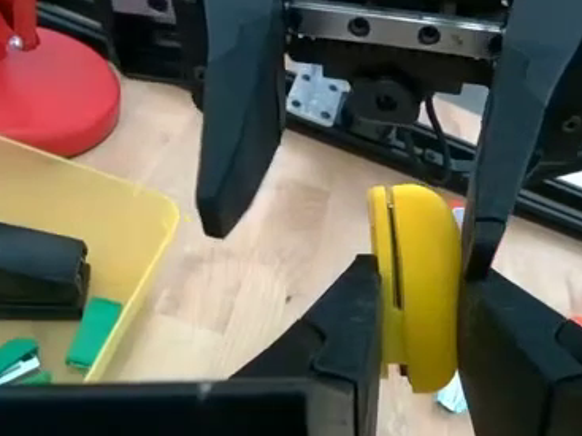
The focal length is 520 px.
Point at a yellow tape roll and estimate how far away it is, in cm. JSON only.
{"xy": [417, 281], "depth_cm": 9.9}
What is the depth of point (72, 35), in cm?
46.8
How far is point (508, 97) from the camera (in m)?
0.112
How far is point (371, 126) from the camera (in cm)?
52.5
